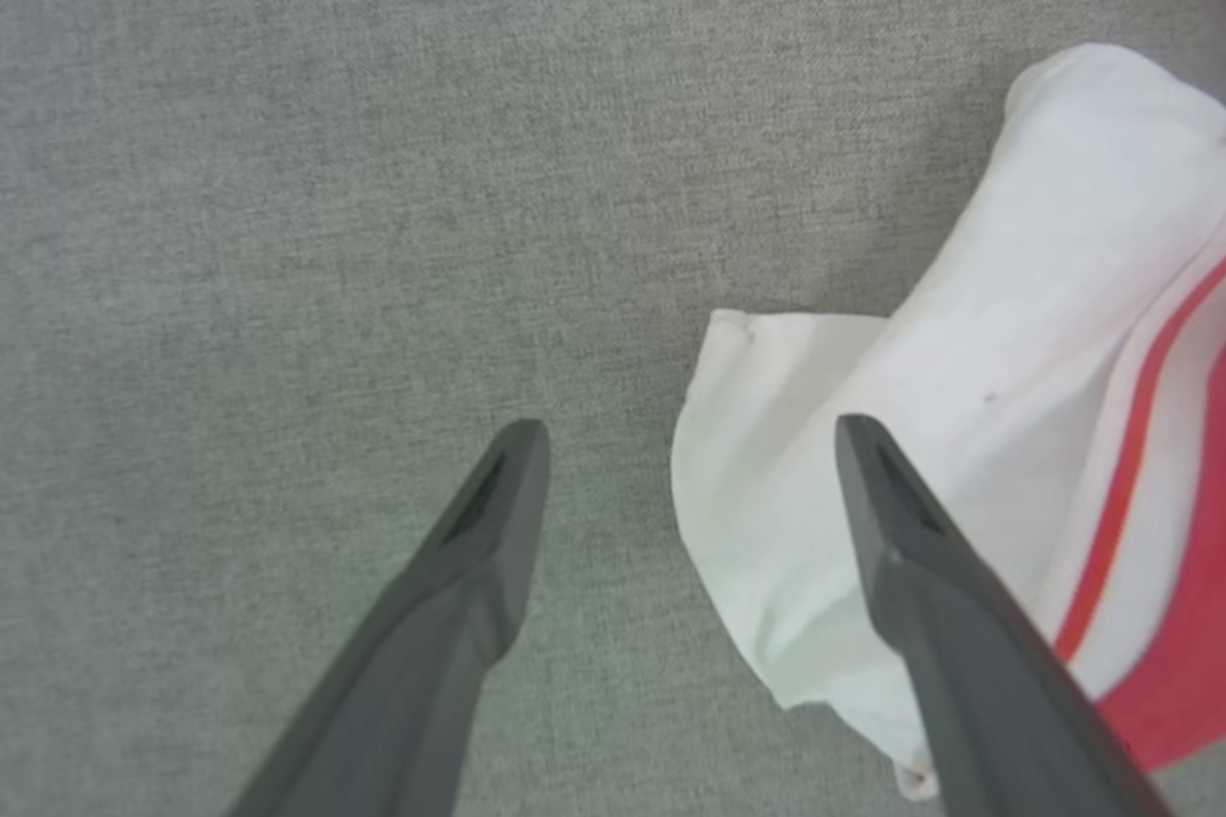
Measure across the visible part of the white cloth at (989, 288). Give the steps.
Physical size ≈ 13.3 cm
Opposite edges: (753, 667), (1136, 54)
Apparent size = sqrt((1136 - 753)^2 + (667 - 54)^2) = 723 px
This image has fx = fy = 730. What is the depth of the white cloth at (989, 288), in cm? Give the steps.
Distance from the camera = focal length * physical size / apparent size = 730 * 13.3 / 723 = 13.4 cm
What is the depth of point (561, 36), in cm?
14.6
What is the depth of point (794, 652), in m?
0.133
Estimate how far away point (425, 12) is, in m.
0.146
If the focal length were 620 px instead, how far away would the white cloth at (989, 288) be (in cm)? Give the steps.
Distance from the camera = focal length * physical size / apparent size = 620 * 13.3 / 723 = 11.4 cm
